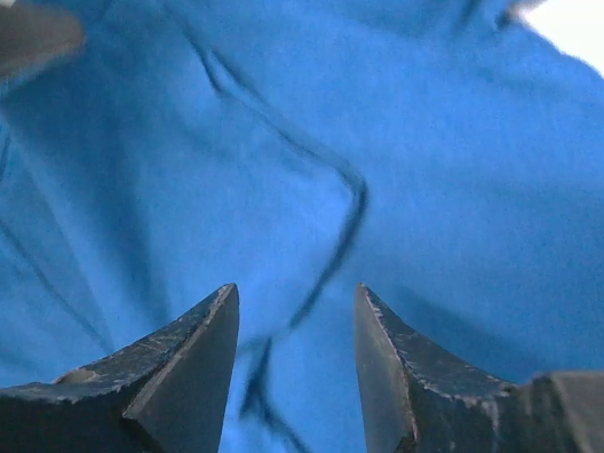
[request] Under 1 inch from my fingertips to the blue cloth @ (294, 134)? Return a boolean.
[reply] False
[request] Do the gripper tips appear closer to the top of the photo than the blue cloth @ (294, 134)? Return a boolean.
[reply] False
